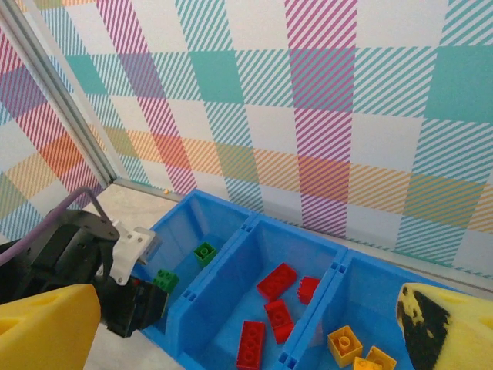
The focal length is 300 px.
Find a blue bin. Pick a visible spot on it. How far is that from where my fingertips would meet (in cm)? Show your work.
Where the fingertips would meet: at (247, 300), depth ~ 9.3 cm
Blue bin: at (225, 300), depth ~ 46.8 cm
Ahead = object depth - fingertip depth = 46.8 - 9.3 = 37.5 cm
Right of the fingertips ~ -2.9 cm
Down from the fingertips ~ 14.2 cm
Straight-line distance = sqrt(ahead**2 + right**2 + down**2) = sqrt(37.5**2 + (-2.9)**2 + 14.2**2) = 40.2 cm
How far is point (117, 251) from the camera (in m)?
0.390
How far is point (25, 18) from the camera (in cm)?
63.7
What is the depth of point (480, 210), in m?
0.421
